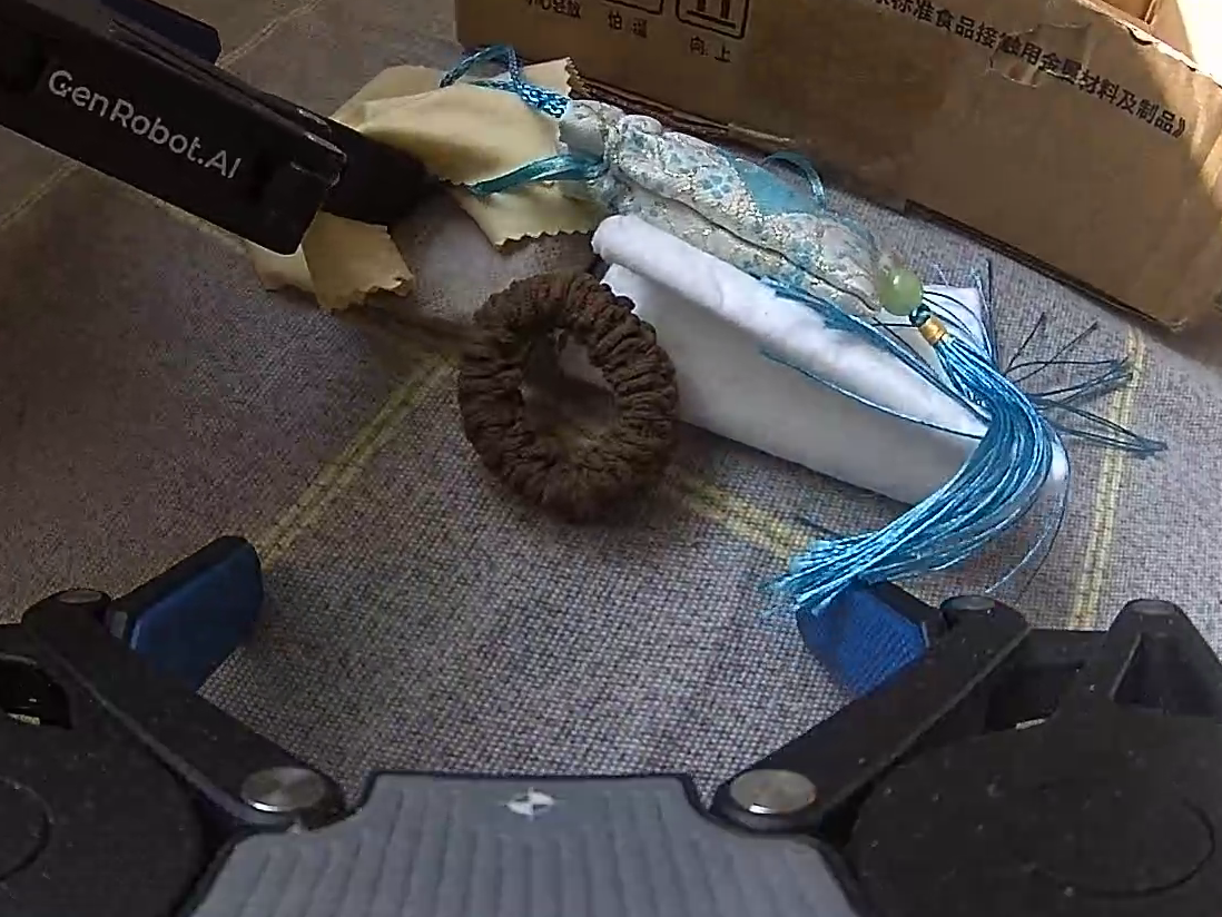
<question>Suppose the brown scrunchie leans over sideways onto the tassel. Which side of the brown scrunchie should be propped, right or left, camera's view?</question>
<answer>right</answer>
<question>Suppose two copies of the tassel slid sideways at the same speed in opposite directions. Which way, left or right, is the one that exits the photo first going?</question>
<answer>right</answer>
